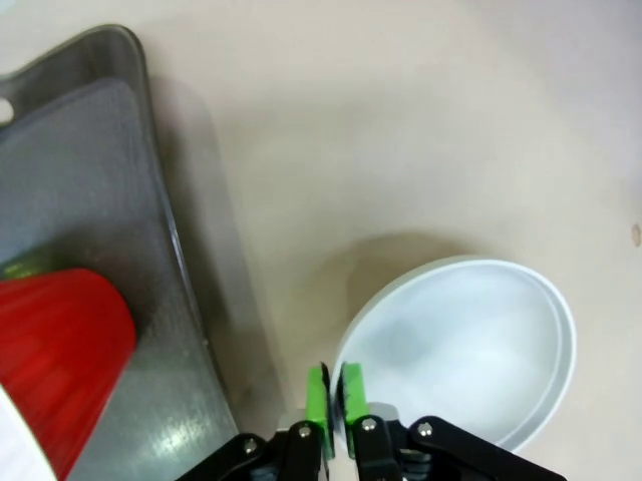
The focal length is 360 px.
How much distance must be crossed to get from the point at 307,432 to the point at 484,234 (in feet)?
0.432

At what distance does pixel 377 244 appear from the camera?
6.60 inches

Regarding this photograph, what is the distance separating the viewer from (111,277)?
16.0 centimetres

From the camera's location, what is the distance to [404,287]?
0.130 metres

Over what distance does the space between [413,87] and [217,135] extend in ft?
0.300

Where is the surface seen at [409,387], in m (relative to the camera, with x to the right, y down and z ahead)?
(0.045, 0.065, 0.157)

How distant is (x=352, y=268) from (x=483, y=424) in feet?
0.334

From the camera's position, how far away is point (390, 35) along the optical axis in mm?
145

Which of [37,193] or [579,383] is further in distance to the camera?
[579,383]

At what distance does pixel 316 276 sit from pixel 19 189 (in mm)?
162

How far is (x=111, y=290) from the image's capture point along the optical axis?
0.519 feet

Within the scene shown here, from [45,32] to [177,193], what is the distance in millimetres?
120

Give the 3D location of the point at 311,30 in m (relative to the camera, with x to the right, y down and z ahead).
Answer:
(-0.001, -0.096, 0.141)

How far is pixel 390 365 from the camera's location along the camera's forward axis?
0.510 feet

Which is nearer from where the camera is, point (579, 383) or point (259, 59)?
point (259, 59)

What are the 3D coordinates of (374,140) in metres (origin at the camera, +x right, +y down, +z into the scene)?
(0.027, -0.048, 0.157)

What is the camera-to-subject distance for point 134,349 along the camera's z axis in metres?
0.167

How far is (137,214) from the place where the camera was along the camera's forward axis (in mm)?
153

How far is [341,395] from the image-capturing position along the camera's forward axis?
0.122m

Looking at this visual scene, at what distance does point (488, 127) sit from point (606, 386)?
234 millimetres

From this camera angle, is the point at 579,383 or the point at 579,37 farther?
the point at 579,383
